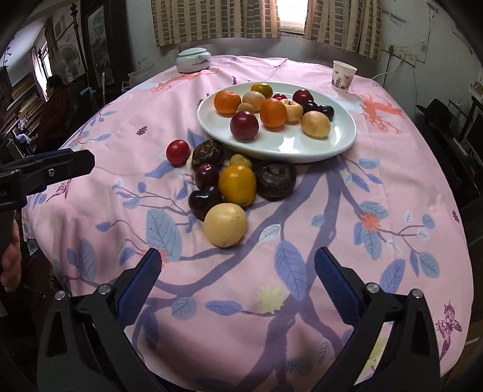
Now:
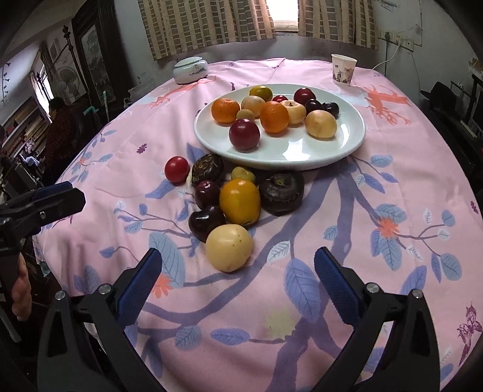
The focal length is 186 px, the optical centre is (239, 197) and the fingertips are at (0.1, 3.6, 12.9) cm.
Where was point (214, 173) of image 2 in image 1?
[214, 157]
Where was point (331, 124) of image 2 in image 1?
[326, 125]
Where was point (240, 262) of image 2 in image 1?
[236, 238]
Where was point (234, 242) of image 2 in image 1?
[233, 218]
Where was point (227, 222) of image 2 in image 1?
[226, 202]
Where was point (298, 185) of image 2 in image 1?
[291, 175]
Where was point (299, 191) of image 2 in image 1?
[291, 180]
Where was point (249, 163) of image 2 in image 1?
[247, 151]
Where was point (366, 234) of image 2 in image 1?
[350, 225]
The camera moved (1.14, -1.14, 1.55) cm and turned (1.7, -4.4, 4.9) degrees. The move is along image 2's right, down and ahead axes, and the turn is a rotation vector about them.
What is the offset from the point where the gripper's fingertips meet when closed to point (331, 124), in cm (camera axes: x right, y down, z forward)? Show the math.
In image 1: (326, 125)
Lens distortion: too large to triangulate
Estimated depth ≈ 21.3 cm
Right of the camera ≈ 12.4 cm
Down from the camera ≈ -9.8 cm
Offset = (right, down, depth) − fingertips = (12.4, -9.8, 21.3) − (0.1, 3.6, 12.9) = (12.3, -13.4, 8.4) cm
Between the fingers? no
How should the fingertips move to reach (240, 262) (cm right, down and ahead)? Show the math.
In image 1: (236, 238)
Lens distortion: too large to triangulate
Estimated depth ≈ 13.7 cm
Right of the camera ≈ 0.1 cm
Down from the camera ≈ 5.0 cm
Offset = (right, down, depth) − fingertips = (0.1, 5.0, 13.7) − (0.1, 3.6, 12.9) = (0.0, 1.4, 0.8) cm
Between the fingers? maybe
